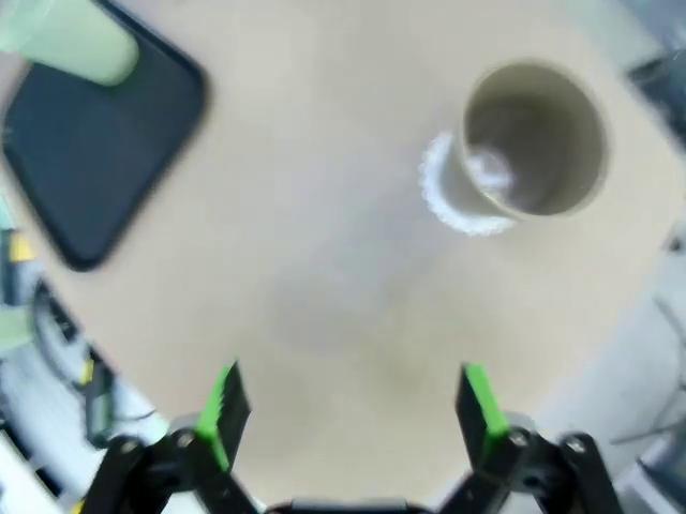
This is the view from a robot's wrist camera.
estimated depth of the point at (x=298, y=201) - 34.3cm.
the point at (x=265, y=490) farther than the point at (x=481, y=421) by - 26.8cm.
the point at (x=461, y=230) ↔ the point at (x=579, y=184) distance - 14.0cm.
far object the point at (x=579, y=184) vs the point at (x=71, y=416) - The point at (x=71, y=416).
